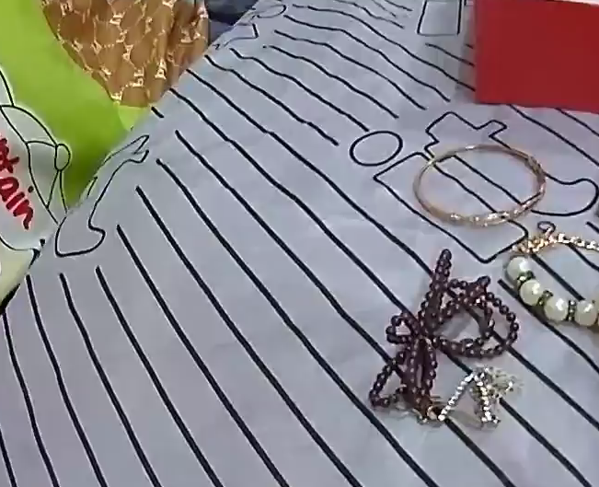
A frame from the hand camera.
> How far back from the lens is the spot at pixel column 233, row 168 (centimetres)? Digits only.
29
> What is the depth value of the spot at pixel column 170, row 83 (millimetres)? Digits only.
463
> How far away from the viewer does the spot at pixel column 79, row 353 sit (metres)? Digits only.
0.23
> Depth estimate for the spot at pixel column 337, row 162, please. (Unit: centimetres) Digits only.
28
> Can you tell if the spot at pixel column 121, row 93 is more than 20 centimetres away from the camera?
yes
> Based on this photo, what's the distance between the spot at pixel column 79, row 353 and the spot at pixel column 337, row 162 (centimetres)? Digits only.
15
